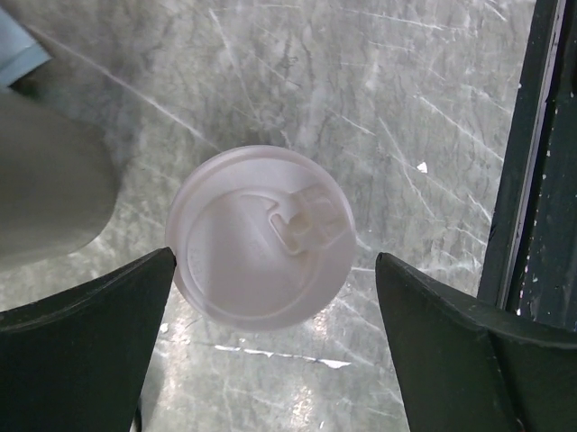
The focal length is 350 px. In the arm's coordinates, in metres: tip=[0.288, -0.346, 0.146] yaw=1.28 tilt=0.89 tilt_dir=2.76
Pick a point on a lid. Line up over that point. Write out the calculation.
Lid: at (261, 224)
Spot straight below the gripper: (272, 258)
Offset right in the image ≈ -0.006 m
Offset up in the image ≈ 0.015 m
Image right, in the arm's axes = (cos(yaw), sin(yaw)) = (cos(1.28), sin(1.28)) = (0.287, 0.958)
Image up, in the arm's axes = (-sin(yaw), cos(yaw)) = (-0.958, 0.287)
Move = offset right × image right + offset up × image up = -0.006 × (0.287, 0.958) + 0.015 × (-0.958, 0.287) = (-0.016, -0.001) m
Goal = tip + move = (0.288, -0.346) + (-0.016, -0.001) = (0.272, -0.347) m
Length of the move = √((-0.016)² + (-0.001)²) = 0.016 m
Already lined up (within 0.02 m)? 0.016 < 0.02, so yes
